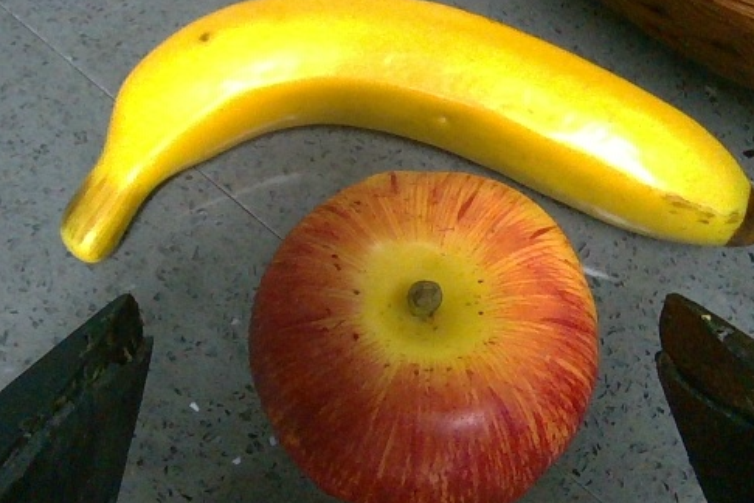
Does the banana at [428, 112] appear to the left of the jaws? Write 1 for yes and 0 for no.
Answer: 0
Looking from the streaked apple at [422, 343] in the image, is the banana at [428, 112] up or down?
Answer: Up
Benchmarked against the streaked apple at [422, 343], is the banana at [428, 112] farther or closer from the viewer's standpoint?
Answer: Farther
